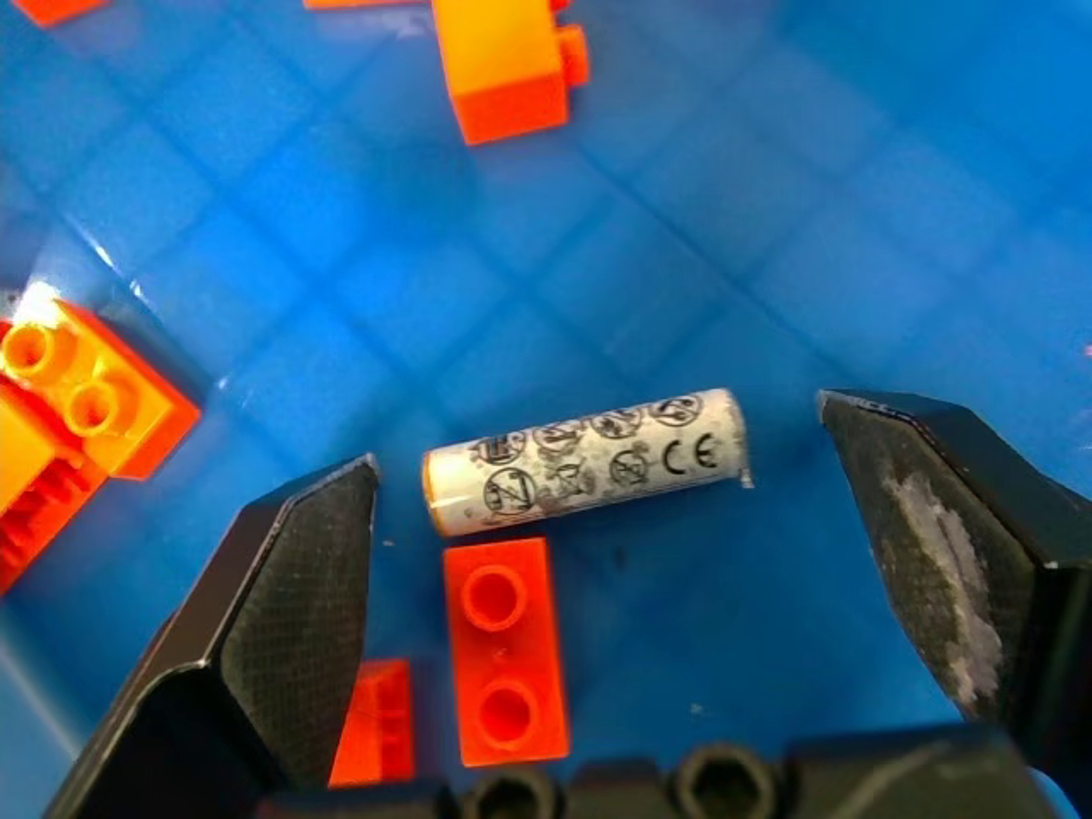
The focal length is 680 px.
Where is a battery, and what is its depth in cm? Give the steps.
Position in the image: (587, 461)
Edge pixels: (423, 490), (744, 434)
Size in pixels = sqrt((744 - 423)^2 + (490 - 434)^2) = 326 px
Actual size ≈ 4.9 cm
Depth = focal length * actual size / size in pixels = 680 * 4.9 / 326 = 10.2 cm
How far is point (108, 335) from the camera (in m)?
0.12
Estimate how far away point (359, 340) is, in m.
0.12
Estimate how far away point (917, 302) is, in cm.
11.4
